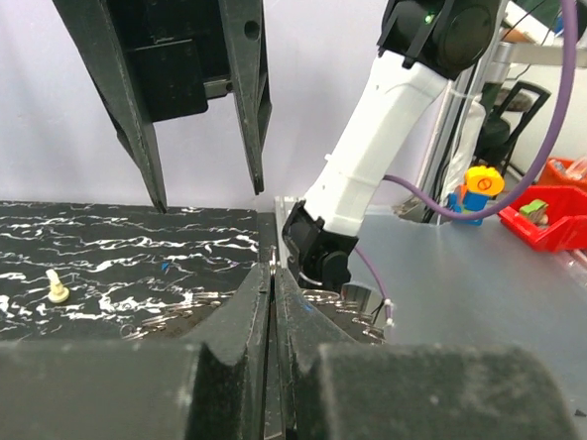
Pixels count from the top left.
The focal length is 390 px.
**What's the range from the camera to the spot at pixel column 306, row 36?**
approx. 616 mm

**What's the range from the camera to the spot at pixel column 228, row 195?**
approx. 751 mm

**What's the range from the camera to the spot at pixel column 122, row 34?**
approx. 204 mm

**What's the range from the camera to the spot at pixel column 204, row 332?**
approx. 82 mm

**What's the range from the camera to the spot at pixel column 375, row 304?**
approx. 563 mm

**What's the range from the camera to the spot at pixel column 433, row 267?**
approx. 655 mm

